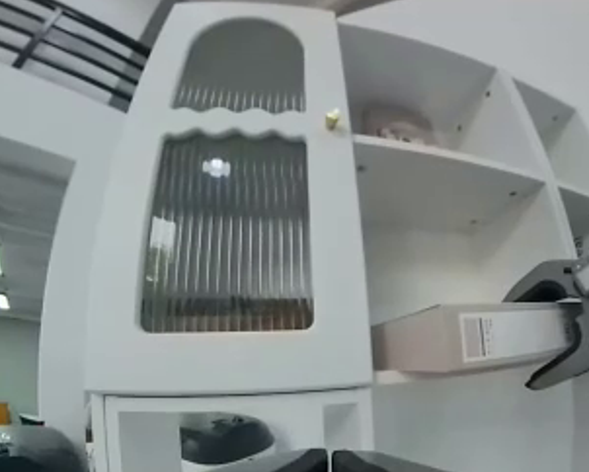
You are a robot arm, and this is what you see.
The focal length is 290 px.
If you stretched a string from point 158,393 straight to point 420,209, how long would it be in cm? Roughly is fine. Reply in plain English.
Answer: A straight line from point 158,393 to point 420,209 would be 54 centimeters long.
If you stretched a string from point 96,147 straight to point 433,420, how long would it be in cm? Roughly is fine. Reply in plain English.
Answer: A straight line from point 96,147 to point 433,420 would be 210 centimeters long.
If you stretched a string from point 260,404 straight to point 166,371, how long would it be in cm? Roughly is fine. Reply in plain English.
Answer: A straight line from point 260,404 to point 166,371 would be 10 centimeters long.
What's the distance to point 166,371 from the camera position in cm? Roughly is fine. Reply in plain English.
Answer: The scene depth at point 166,371 is 25 centimeters.
